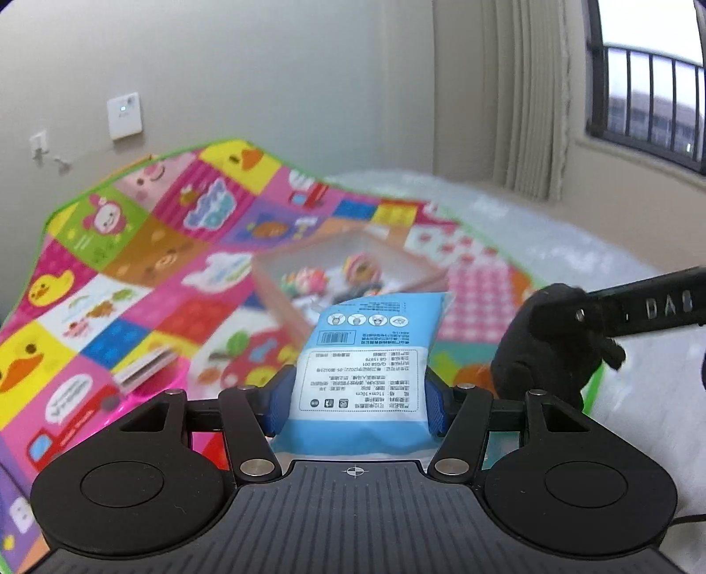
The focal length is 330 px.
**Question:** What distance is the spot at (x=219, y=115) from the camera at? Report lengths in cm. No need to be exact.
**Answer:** 108

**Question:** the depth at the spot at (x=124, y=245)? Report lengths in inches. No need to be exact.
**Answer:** 24

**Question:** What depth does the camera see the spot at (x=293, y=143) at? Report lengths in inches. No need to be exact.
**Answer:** 50

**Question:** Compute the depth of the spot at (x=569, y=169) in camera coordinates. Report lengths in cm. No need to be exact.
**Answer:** 136

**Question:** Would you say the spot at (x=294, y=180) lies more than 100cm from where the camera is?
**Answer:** nope

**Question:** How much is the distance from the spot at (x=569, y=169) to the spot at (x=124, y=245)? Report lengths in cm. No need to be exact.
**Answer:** 187

